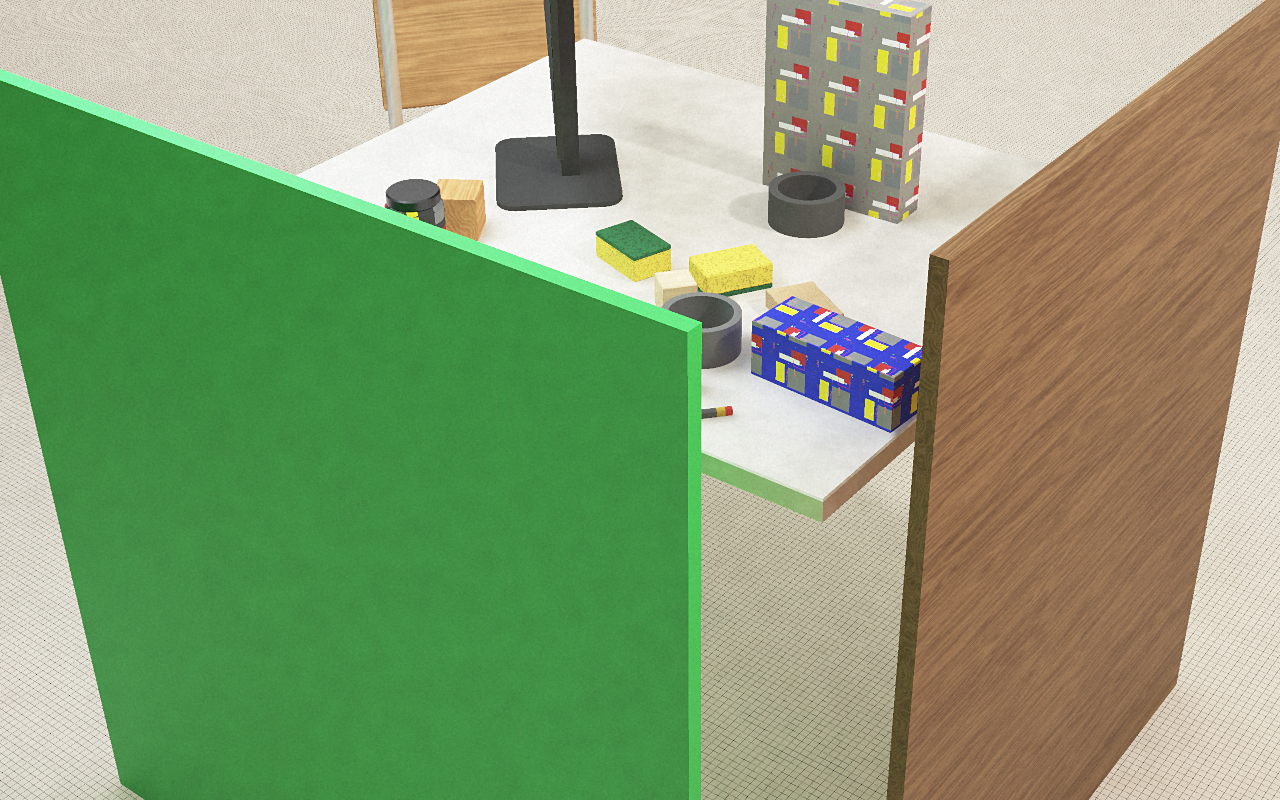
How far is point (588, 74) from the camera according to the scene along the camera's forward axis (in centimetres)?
277.8

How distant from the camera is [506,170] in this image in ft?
8.083

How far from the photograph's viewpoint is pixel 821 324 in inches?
77.64

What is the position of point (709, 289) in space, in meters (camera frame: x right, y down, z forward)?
(0.084, -0.133, 2.156)

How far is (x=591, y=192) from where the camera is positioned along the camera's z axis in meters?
2.401

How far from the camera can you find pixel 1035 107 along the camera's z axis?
4.631 metres

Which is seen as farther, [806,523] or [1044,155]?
[1044,155]

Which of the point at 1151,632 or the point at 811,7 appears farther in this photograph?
the point at 1151,632

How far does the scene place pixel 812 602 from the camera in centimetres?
293.6

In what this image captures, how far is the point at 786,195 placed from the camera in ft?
7.723

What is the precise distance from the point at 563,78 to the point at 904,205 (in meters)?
0.480

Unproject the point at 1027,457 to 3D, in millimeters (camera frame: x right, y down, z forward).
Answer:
(410, 61, 1892)

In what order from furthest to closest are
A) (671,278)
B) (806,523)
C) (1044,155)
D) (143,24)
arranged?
1. (143,24)
2. (1044,155)
3. (806,523)
4. (671,278)

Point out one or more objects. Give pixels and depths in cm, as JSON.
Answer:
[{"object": "battery", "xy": [717, 412], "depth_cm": 193.9}, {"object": "box", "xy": [838, 362], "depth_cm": 192.1}]

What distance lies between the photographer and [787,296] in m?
2.124

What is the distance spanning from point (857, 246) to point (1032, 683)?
23.05 inches

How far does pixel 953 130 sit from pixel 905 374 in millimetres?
2754

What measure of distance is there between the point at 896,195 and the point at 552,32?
20.33 inches
